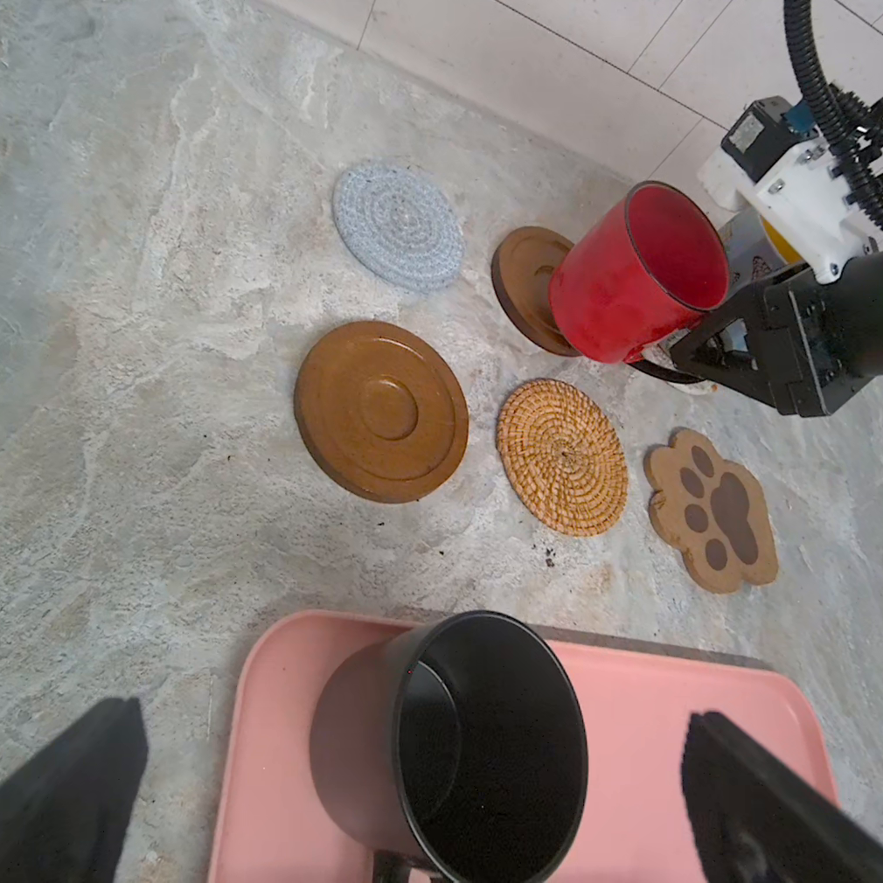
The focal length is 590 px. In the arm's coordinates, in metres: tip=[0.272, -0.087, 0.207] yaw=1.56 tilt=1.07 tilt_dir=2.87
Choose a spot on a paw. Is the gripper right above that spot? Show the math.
Paw: at (708, 509)
Spot straight below the gripper: (206, 760)
Offset right in the picture ≈ 0.337 m
Offset up in the picture ≈ 0.151 m
Picture right, in the arm's axes = (cos(yaw), sin(yaw)) = (cos(1.56), sin(1.56)) = (0.011, 1.000)
Picture up, in the arm's axes = (-sin(yaw), cos(yaw)) = (-1.000, 0.011)
Move = offset right · picture right + offset up · picture up = 0.337 · (0.011, 1.000) + 0.151 · (-1.000, 0.011) = (-0.147, 0.339) m
New position = tip + move = (0.272, -0.087) + (-0.147, 0.339) = (0.125, 0.252) m
Length of the move = √((-0.147)² + 0.339²) = 0.369 m
Lined up (within 0.02 m)? 0.369 ≥ 0.02, so no
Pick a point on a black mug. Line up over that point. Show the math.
Black mug: at (446, 735)
Spot straight below the gripper: (206, 760)
Offset right in the picture ≈ 0.112 m
Offset up in the picture ≈ 0.009 m
Picture right, in the arm's axes = (cos(yaw), sin(yaw)) = (cos(1.56), sin(1.56)) = (0.011, 1.000)
Picture up, in the arm's axes = (-sin(yaw), cos(yaw)) = (-1.000, 0.011)
Move = offset right · picture right + offset up · picture up = 0.112 · (0.011, 1.000) + 0.009 · (-1.000, 0.011) = (-0.008, 0.112) m
New position = tip + move = (0.272, -0.087) + (-0.008, 0.112) = (0.264, 0.025) m
Length of the move = √((-0.008)² + 0.112²) = 0.112 m
Lined up already (within 0.02 m)? 0.112 ≥ 0.02, so no
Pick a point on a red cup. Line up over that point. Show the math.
Red cup: at (638, 280)
Spot straight below the gripper: (206, 760)
Offset right in the picture ≈ 0.198 m
Offset up in the picture ≈ 0.234 m
Picture right, in the arm's axes = (cos(yaw), sin(yaw)) = (cos(1.56), sin(1.56)) = (0.011, 1.000)
Picture up, in the arm's axes = (-sin(yaw), cos(yaw)) = (-1.000, 0.011)
Move = offset right · picture right + offset up · picture up = 0.198 · (0.011, 1.000) + 0.234 · (-1.000, 0.011) = (-0.232, 0.201) m
New position = tip + move = (0.272, -0.087) + (-0.232, 0.201) = (0.040, 0.114) m
Length of the move = √((-0.232)² + 0.201²) = 0.307 m
Lined up already (within 0.02 m)? 0.307 ≥ 0.02, so no
